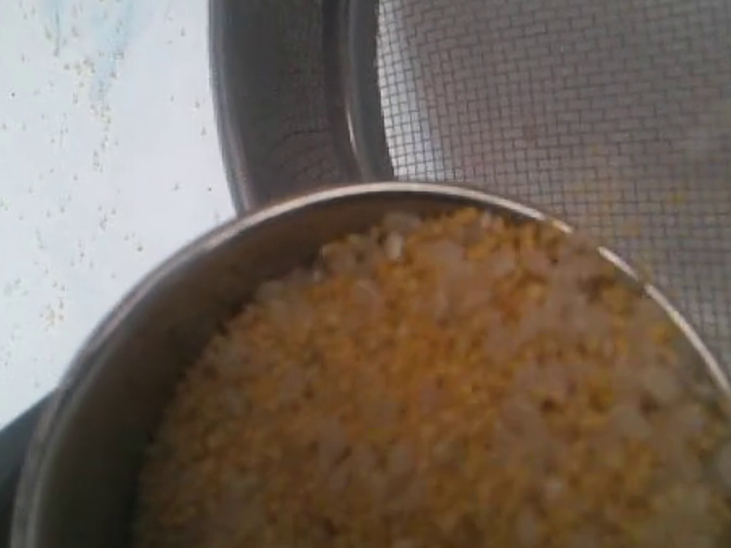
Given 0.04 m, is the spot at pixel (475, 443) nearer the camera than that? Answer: no
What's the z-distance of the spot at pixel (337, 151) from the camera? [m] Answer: 0.194 m
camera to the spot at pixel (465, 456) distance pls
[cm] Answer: 8.2 cm
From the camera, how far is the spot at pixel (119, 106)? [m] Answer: 0.296 m
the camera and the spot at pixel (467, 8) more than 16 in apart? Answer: no
